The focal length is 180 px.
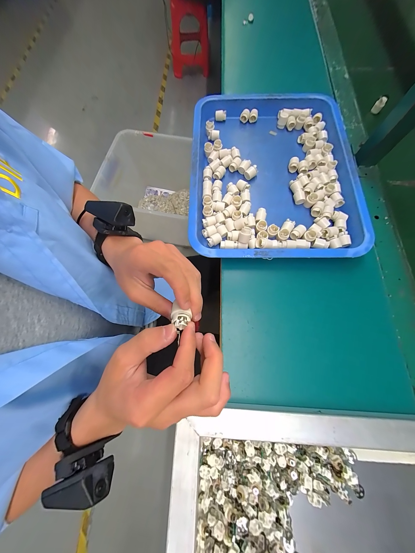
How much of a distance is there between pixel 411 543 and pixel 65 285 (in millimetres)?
533

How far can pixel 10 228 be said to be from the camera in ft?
0.491

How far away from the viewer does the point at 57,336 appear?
0.192 m

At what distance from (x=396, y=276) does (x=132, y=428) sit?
1139mm

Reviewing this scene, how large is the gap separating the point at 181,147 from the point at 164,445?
60.66 inches

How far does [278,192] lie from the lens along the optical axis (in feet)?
1.327

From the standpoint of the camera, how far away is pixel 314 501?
0.243m

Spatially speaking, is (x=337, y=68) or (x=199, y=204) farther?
(x=337, y=68)

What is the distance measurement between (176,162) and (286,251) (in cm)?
113.5

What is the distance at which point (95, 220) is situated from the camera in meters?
0.247

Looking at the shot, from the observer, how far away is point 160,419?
146mm

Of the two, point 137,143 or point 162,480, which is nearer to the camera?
point 162,480

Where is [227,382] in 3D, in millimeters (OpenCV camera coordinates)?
(20, 109, 186)

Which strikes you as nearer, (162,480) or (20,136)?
(20,136)

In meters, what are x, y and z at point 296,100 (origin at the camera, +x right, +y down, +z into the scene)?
(0.216, -0.430, 0.441)

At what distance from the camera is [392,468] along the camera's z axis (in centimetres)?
26.2

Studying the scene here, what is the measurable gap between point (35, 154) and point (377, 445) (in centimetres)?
60.4

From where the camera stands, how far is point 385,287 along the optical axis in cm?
33.8

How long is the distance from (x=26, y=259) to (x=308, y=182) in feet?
1.550

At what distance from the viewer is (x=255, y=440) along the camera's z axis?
26.0 cm

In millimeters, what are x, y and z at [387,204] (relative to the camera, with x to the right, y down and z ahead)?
(384, -153, 386)

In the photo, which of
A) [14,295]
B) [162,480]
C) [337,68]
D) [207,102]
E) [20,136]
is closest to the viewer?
[14,295]

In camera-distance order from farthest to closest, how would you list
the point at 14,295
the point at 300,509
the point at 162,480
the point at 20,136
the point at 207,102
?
the point at 162,480
the point at 207,102
the point at 300,509
the point at 20,136
the point at 14,295
